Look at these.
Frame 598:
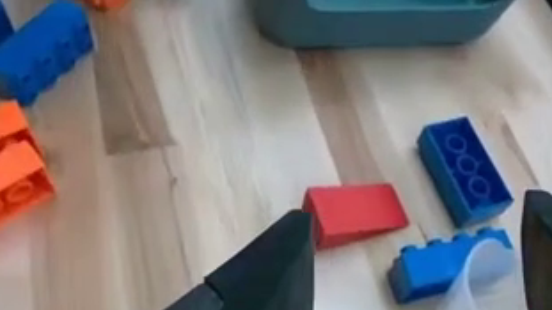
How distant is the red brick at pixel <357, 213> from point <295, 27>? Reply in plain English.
A straight line from point <295, 27> to the red brick at pixel <357, 213> would be 5.2 inches long.
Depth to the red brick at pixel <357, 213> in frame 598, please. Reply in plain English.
From the look of it, the red brick at pixel <357, 213> in frame 598 is 12.9 inches from the camera.
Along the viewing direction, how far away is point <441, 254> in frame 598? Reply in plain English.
Point <441, 254> in frame 598 has a depth from the camera of 11.8 inches.
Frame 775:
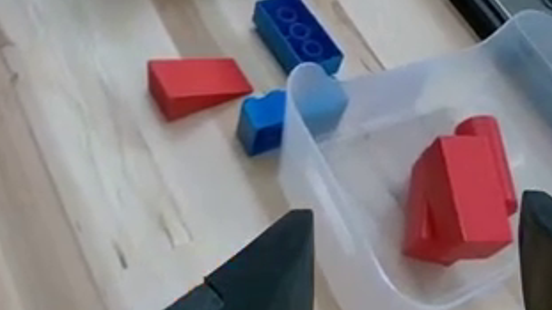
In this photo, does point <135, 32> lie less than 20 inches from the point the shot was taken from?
Yes
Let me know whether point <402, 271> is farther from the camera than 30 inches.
No
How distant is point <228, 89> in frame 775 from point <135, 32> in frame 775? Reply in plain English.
Going straight from point <135, 32> in frame 775 to point <228, 89> in frame 775 covers 3.1 inches.
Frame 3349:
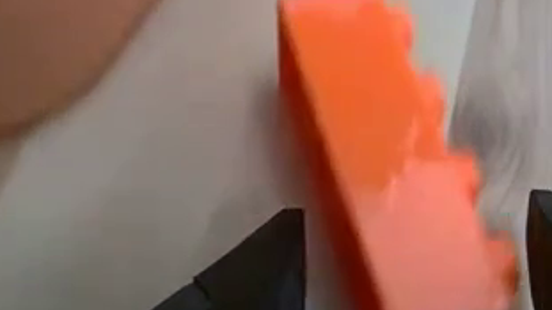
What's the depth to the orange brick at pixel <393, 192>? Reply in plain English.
In camera coordinates, the orange brick at pixel <393, 192> has a depth of 3.5 inches.
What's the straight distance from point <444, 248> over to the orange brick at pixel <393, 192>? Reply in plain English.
Straight-line distance, point <444, 248> to the orange brick at pixel <393, 192>: 0.5 inches.
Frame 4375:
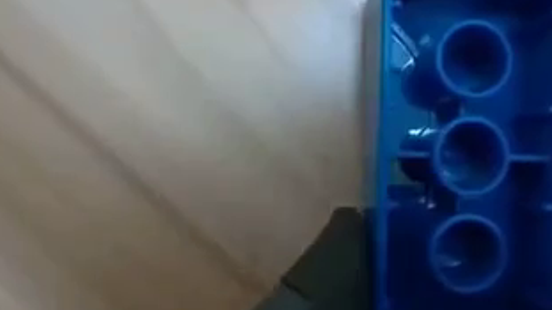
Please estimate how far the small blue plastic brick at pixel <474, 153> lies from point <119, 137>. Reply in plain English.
The segment joining the small blue plastic brick at pixel <474, 153> and point <119, 137> has a length of 2.7 inches.
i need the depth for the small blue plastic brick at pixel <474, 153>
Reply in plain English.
From where the picture was taken, the small blue plastic brick at pixel <474, 153> is about 3.6 inches away.
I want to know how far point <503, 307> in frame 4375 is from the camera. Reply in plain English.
The z-distance from the camera to point <503, 307> in frame 4375 is 3.2 inches.
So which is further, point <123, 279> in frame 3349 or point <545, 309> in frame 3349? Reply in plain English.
Of point <123, 279> in frame 3349 and point <545, 309> in frame 3349, the one farther from the camera is point <123, 279> in frame 3349.
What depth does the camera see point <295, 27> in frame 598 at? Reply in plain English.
Point <295, 27> in frame 598 sits 14.9 inches from the camera.
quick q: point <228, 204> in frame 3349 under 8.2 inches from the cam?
Yes
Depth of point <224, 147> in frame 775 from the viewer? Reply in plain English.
Along the camera's viewing axis, point <224, 147> in frame 775 is 14.0 inches out.
